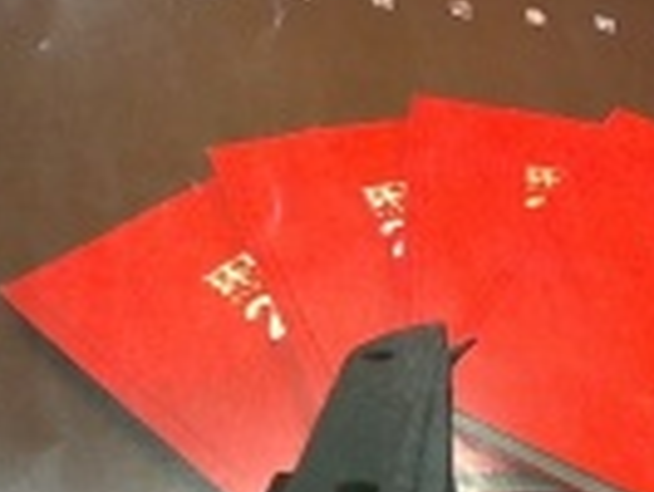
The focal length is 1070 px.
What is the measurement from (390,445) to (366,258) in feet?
0.206

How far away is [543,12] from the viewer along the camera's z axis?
0.175 meters

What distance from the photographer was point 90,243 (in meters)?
0.134

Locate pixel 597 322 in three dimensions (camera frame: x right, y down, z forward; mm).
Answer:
(37, 10, 141)

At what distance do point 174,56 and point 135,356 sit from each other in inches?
1.83

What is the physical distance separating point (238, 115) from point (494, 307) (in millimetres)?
43

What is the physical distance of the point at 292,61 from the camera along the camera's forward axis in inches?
6.18

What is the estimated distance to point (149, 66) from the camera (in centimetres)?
15.1

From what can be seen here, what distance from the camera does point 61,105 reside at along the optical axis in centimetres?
14.4

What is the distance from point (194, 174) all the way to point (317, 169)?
0.052 ft

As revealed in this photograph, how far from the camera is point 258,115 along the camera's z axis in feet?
0.491

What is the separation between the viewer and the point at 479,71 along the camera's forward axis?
163 mm

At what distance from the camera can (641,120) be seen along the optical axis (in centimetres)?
16.5

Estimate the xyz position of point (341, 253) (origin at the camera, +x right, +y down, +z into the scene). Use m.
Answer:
(0.002, 0.001, 0.139)

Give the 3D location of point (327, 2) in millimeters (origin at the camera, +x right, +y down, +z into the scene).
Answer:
(1, -36, 165)

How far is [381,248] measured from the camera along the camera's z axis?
0.462 feet

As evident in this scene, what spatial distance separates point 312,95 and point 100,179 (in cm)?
3.2
